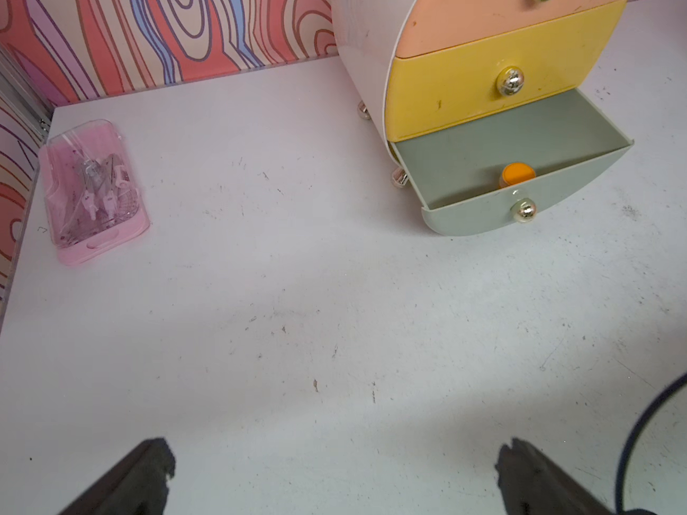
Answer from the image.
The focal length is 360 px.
Q: Forward distance along the gripper's pointing direction, fingertips to the pulled-out grey-green drawer seen at x=510, y=135?
(A) 13.2 in (B) 26.1 in
A: (A) 13.2 in
Q: To center the pulled-out grey-green drawer seen at x=510, y=135 on the gripper's axis, what sideways and vertical motion is required?
(A) 7.6 in left, 1.0 in up (B) 7.6 in right, 1.0 in down (C) 7.6 in right, 1.0 in up (D) 7.6 in left, 1.0 in down
A: (C) 7.6 in right, 1.0 in up
